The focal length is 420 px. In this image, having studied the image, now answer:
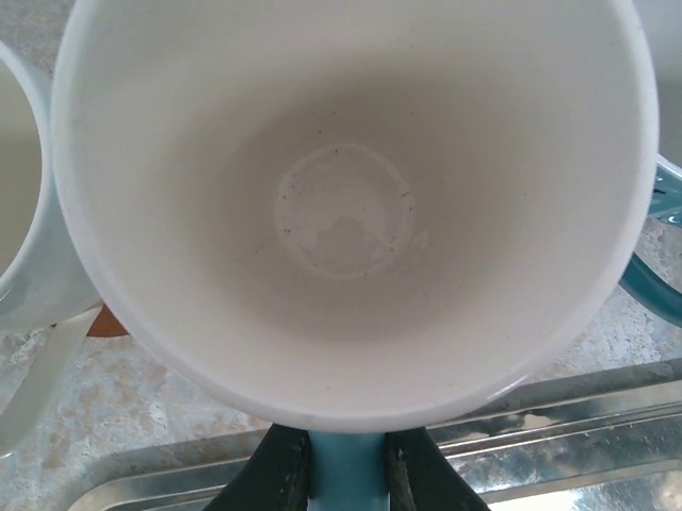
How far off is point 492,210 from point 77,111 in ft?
0.259

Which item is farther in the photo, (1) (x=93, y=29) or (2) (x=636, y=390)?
(2) (x=636, y=390)

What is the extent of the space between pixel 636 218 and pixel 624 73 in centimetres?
2.2

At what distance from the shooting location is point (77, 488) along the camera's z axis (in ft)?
0.638

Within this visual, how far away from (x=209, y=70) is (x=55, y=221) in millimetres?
50

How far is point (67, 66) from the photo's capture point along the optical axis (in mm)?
61

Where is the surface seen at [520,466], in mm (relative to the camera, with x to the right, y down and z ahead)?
(88, 102, 202)

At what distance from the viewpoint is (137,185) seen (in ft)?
0.239

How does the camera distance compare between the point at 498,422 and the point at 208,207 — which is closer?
the point at 208,207

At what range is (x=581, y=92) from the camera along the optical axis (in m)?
0.068

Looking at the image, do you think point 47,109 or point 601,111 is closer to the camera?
point 601,111

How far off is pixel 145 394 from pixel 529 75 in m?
0.204

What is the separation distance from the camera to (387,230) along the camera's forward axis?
13.9cm

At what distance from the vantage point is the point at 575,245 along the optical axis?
0.065 metres

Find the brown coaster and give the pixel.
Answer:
[108, 322]

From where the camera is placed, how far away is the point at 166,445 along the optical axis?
198 mm

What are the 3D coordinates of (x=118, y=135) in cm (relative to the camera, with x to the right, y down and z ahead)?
(-3.7, -2.0, 7.0)

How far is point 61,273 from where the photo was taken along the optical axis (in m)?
0.105
